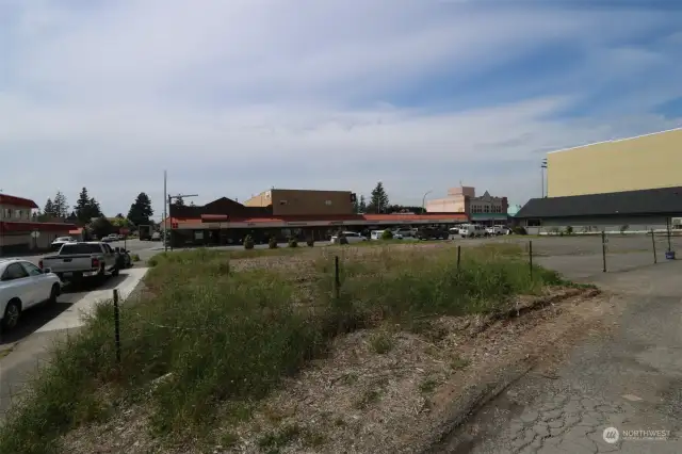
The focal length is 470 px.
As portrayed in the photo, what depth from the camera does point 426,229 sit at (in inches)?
2467

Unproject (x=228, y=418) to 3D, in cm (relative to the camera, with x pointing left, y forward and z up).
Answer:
(115, 480, -196)

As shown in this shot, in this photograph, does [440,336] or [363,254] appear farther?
[363,254]

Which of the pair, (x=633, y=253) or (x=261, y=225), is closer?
(x=633, y=253)

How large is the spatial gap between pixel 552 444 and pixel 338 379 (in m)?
2.54

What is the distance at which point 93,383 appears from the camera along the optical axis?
5824 mm

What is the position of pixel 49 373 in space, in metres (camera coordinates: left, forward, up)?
(3.58, 5.76, -1.80)

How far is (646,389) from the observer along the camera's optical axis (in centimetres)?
554

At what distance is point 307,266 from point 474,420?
1391cm

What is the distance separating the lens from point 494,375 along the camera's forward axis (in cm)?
610

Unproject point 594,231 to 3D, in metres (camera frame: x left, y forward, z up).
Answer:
(-33.49, 62.16, -0.63)

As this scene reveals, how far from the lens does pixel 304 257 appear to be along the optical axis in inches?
957

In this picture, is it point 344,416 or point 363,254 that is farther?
point 363,254

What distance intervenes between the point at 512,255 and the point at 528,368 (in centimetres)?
1657

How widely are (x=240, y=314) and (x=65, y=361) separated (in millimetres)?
2368

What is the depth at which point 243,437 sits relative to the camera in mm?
4461

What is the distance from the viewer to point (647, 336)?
26.1 ft

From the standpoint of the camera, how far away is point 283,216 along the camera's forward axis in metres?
76.6

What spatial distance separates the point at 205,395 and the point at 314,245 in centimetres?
4654

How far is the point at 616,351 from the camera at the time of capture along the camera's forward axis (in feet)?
23.4

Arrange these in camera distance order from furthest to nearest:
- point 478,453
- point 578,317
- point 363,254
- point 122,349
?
point 363,254
point 578,317
point 122,349
point 478,453

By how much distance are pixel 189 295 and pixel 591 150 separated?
85.6 metres

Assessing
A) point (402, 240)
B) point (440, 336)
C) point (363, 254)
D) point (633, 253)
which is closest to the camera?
point (440, 336)
